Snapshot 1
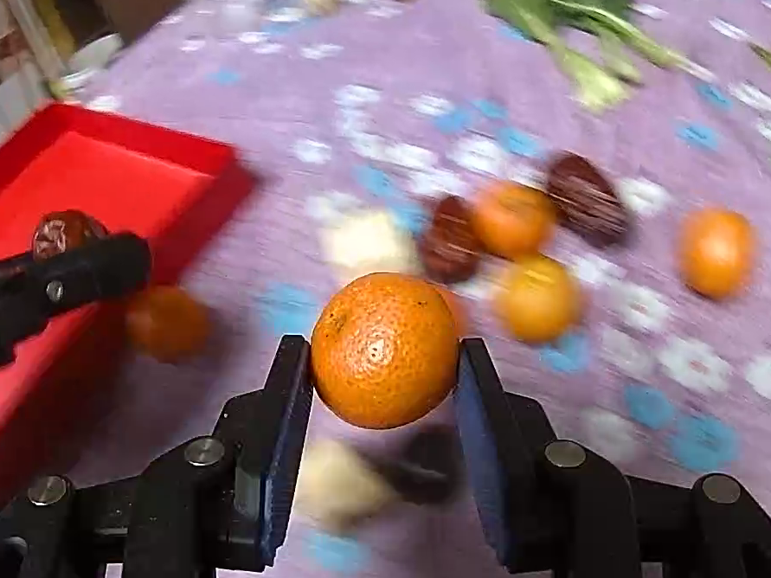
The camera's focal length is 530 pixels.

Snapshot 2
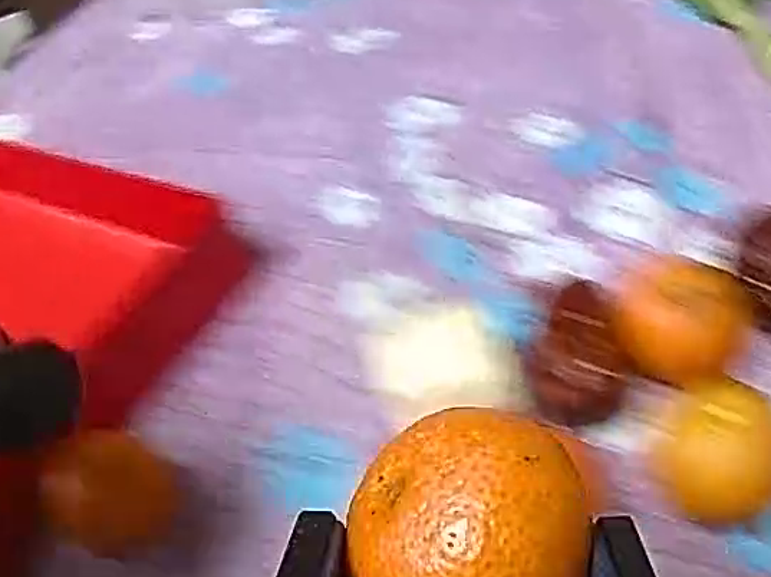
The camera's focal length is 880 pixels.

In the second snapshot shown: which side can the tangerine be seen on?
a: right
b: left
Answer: a
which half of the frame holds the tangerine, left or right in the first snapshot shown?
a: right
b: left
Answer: a
